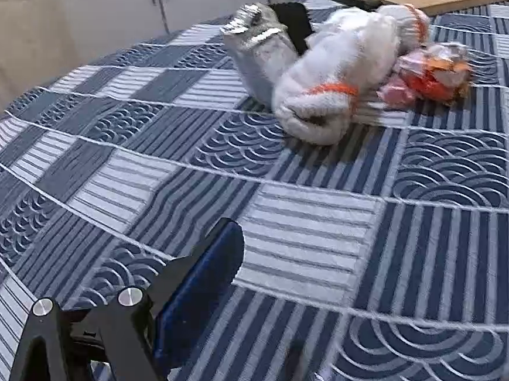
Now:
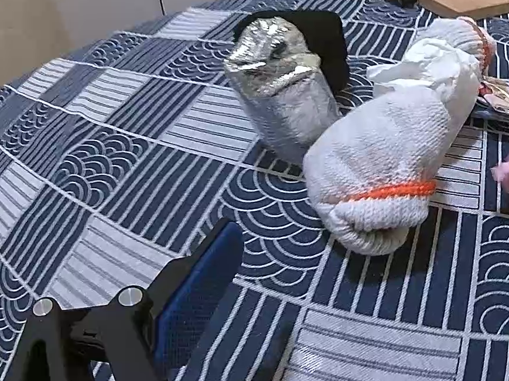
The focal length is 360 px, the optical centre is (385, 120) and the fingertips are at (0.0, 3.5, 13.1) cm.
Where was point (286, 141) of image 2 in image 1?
[261, 81]
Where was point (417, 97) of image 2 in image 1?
[342, 35]
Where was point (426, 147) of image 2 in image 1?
[345, 62]
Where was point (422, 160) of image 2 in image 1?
[342, 70]
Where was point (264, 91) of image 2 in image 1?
[246, 46]
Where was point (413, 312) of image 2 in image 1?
[345, 183]
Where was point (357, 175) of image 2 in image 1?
[301, 85]
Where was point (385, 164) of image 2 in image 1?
[318, 75]
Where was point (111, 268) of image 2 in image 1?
[130, 176]
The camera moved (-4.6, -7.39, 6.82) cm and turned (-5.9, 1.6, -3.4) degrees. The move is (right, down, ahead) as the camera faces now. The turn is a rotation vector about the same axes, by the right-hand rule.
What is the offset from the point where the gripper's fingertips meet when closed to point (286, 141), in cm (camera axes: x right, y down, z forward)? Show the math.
In image 1: (261, 81)
Lens distortion: small
Without the rotation = (261, 81) rotated by (5.9, -1.6, 3.4) degrees = (251, 34)
Disparity in y = 34 - 141 = -107 px
Pixels from centre = 34 - 120 = -86 px
Depth = (focal length * move down - pixels from centre * move ahead) / disparity = (360 * (-7.39) - (-86) * 6.82) / (-107) = (-2660.4 - (-586.52)) / (-107) = -2073.88 / (-107) = 19.4 cm
Right of the camera: about -5.5 cm
Down from the camera: about 1.2 cm
From the fingertips = (right, down, depth) - fingertips = (-5.5, 1.2, 19.4) - (0.0, 3.5, 13.1) = (-5.5, -2.3, 6.3) cm
Would the fingertips close on that exact spot? no
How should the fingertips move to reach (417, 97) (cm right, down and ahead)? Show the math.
In image 1: (342, 35)
Lens distortion: small
Without the rotation = (342, 35) rotated by (5.9, -1.6, 3.4) degrees = (337, -8)
Disparity in y = -8 - 97 = -105 px
Pixels from centre = -8 - 120 = -128 px
Depth = (focal length * move down - pixels from centre * move ahead) / disparity = (360 * (-7.39) - (-128) * 6.82) / (-105) = (-2660.4 - (-872.96)) / (-105) = -1787.44 / (-105) = 17.0 cm
Right of the camera = (x - centre x) * depth / focal length = (417 - 385) * 17.0 / 360 = 1.5 cm
Down from the camera = (y - centre y) * depth / focal length = (97 - 120) * 17.0 / 360 = -1.1 cm
From the fingertips = (right, down, depth) - fingertips = (1.5, -1.1, 17.0) - (0.0, 3.5, 13.1) = (1.5, -4.6, 3.9) cm
Would the fingertips close on that exact spot? no
